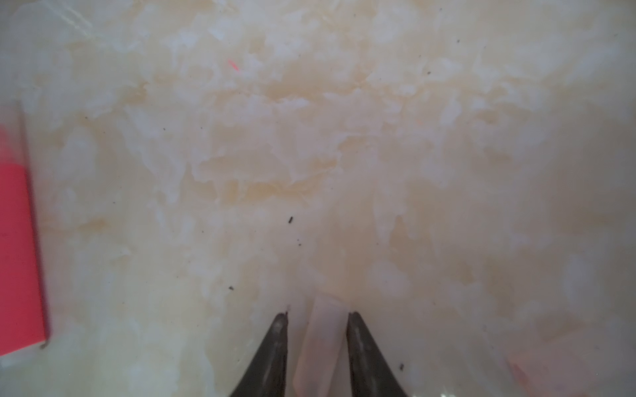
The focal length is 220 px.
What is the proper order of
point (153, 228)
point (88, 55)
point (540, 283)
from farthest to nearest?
point (88, 55), point (153, 228), point (540, 283)

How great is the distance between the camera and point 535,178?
0.328 ft

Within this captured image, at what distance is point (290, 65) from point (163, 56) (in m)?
0.078

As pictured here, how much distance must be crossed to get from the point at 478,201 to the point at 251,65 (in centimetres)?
13.3

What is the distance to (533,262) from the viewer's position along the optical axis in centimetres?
9.6

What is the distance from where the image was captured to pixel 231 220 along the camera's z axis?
113 millimetres

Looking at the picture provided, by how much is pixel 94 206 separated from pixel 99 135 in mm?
39

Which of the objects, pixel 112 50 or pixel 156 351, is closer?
pixel 156 351

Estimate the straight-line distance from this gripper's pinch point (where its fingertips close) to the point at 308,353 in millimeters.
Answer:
16

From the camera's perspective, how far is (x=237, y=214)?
4.46 inches

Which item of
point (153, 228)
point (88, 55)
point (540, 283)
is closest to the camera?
point (540, 283)

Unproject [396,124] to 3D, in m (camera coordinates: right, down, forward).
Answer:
(0.040, -0.035, 0.110)

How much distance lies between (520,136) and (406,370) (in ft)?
0.366

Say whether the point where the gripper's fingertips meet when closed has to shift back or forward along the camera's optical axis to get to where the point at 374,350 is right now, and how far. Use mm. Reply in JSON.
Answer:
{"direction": "back", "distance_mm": 23}

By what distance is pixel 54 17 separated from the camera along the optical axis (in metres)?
0.145

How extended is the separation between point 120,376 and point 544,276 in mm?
201

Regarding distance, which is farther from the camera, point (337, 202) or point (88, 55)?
point (88, 55)

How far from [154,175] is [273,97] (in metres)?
0.076

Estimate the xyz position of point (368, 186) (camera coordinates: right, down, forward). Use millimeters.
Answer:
(25, -6, 108)

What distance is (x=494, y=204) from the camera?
10.0 centimetres

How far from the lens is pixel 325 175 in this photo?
111 millimetres

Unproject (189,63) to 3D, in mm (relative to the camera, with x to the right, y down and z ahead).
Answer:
(-73, -74, 128)

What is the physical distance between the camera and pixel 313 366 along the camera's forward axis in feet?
0.325

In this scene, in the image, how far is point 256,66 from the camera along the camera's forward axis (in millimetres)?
123

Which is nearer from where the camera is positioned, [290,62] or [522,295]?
[522,295]

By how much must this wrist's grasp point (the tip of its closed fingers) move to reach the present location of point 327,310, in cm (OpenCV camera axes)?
(0.6, -0.3, 0.8)

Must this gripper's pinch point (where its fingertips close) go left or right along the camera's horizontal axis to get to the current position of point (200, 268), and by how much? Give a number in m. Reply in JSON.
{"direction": "left", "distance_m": 0.057}
